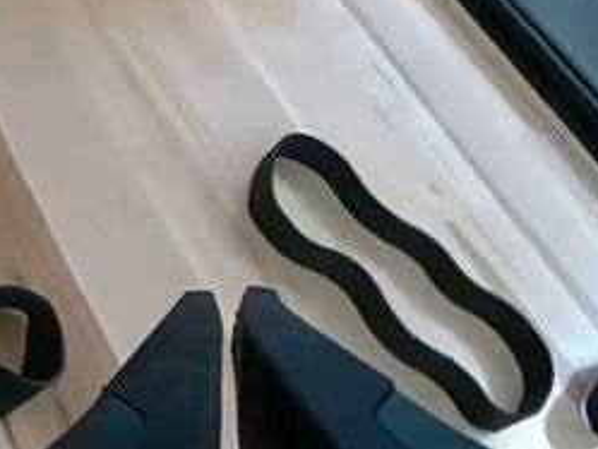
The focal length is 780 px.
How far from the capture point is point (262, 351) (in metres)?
0.086

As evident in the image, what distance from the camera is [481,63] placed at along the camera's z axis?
1.529 ft

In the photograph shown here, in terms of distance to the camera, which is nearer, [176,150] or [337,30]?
[176,150]

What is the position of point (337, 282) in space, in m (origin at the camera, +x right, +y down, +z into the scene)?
(0.014, 0.022, 0.316)

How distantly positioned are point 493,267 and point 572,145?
0.424 ft

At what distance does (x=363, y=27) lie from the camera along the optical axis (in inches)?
16.96

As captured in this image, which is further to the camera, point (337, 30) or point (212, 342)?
point (337, 30)

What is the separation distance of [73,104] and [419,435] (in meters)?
0.259

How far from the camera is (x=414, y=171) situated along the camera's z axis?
0.382 metres

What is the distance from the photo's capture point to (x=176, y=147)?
0.315 meters

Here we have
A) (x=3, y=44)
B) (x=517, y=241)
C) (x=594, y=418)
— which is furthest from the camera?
(x=517, y=241)

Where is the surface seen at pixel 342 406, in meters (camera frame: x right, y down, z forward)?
(0.004, 0.016, 0.073)

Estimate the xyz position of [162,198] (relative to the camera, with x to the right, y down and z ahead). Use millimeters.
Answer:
(-53, -10, 297)

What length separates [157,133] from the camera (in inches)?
12.35

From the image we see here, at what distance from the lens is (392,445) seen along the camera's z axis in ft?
0.220

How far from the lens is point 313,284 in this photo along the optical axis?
31.0 cm

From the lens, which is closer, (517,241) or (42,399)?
(42,399)

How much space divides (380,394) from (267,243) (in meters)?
0.235

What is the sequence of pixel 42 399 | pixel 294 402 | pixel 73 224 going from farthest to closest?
pixel 73 224, pixel 42 399, pixel 294 402

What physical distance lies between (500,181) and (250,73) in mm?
139

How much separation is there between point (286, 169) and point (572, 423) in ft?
0.504

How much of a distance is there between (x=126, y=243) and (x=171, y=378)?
8.14 inches

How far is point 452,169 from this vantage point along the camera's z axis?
39.7 cm
